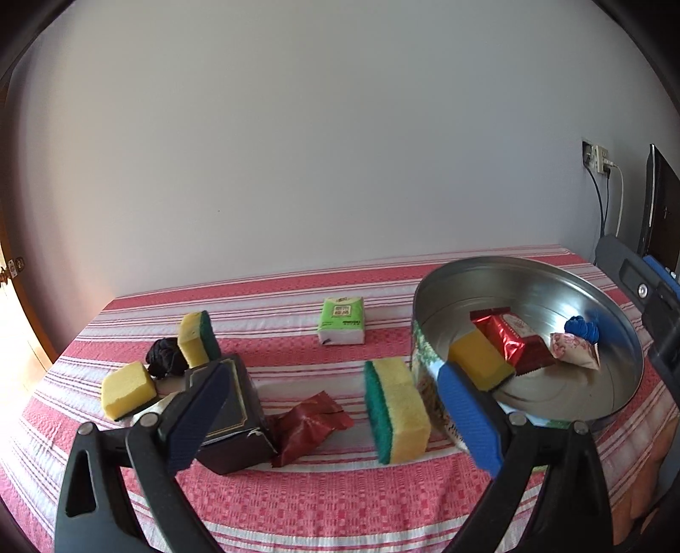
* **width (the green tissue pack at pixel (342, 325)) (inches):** 2.0
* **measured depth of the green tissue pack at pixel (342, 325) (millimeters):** 277
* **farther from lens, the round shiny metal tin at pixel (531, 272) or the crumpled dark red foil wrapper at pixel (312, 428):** round shiny metal tin
